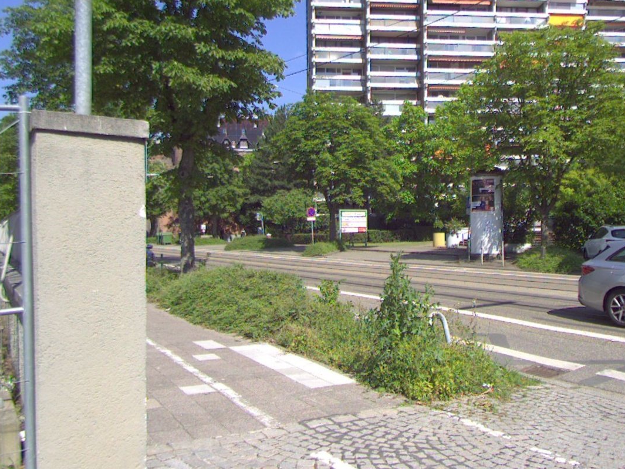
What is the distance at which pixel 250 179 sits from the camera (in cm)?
6494

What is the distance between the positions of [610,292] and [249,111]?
8.89 meters

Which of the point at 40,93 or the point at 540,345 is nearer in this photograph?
the point at 540,345

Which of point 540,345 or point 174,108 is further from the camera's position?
point 174,108

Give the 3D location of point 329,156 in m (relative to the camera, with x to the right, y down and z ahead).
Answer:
(1.12, -4.88, 37.75)

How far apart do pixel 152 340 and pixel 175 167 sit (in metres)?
7.44

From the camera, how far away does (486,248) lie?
2693cm

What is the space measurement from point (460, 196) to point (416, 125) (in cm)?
1623

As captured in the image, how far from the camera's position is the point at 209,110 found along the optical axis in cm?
1392

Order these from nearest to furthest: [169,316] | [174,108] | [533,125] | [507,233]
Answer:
[169,316], [174,108], [533,125], [507,233]

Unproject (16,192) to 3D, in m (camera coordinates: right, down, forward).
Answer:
(-1.32, -0.18, 2.66)

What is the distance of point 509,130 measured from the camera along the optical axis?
2535 cm

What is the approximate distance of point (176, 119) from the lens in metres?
14.9

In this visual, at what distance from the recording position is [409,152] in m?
51.9

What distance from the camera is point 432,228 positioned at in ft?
139

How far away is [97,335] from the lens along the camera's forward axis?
27.1 feet

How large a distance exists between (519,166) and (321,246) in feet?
44.4

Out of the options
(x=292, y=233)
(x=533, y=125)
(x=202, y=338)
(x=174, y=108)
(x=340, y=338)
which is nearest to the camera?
(x=340, y=338)

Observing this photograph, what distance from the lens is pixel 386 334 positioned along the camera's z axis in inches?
235

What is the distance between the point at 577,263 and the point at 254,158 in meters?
56.0

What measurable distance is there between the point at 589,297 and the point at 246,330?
5681mm

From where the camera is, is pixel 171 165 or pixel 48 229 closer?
pixel 48 229

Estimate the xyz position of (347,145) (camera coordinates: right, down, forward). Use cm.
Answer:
(227, -555, 3772)
